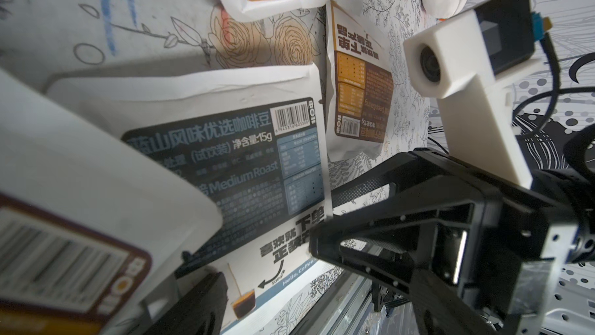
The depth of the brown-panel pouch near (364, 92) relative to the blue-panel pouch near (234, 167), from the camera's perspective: farther.
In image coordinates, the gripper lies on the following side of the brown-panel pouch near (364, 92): left.
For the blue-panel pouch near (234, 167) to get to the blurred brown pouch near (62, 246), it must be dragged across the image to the left.
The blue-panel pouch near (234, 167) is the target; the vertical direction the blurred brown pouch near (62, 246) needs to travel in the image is up.
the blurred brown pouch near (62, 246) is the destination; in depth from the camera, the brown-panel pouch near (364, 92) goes closer
